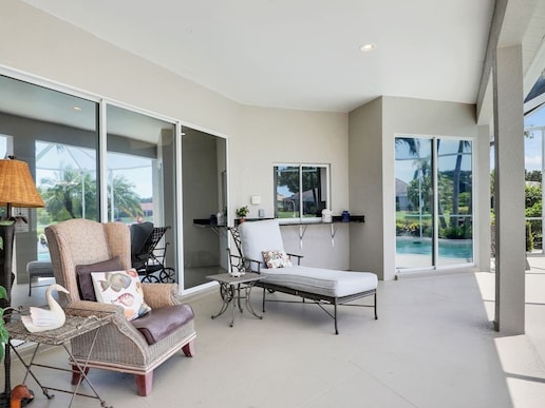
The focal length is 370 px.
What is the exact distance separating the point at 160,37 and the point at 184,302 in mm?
3189

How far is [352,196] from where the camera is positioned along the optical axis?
6.62 meters

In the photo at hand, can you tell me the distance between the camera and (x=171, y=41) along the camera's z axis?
3.80m

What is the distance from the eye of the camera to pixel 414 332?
11.5ft

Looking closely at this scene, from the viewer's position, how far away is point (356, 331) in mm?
3595

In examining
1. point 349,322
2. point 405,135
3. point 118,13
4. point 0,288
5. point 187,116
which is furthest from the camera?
point 405,135

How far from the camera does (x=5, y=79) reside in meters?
3.03

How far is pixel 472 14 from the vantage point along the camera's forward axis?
3.22 meters

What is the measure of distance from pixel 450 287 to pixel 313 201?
2.62m

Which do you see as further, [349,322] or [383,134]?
[383,134]

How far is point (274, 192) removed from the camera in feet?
20.9

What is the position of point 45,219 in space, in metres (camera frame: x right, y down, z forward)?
(-2.06, 0.14, 3.42)

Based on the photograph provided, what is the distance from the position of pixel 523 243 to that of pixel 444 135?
3336 millimetres

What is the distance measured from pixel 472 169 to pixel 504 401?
497cm

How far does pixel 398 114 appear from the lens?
5.87m

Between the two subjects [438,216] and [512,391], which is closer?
[512,391]

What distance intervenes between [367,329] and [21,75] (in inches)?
152

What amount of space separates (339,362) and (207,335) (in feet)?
4.43

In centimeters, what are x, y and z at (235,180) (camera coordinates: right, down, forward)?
(-61, -39, 599)

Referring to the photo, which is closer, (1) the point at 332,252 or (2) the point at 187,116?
(2) the point at 187,116

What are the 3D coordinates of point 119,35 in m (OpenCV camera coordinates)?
(-1.53, -1.70, 3.63)

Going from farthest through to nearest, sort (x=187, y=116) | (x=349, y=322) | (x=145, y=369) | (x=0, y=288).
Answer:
(x=187, y=116) > (x=349, y=322) > (x=145, y=369) > (x=0, y=288)

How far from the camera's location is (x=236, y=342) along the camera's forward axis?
11.3ft
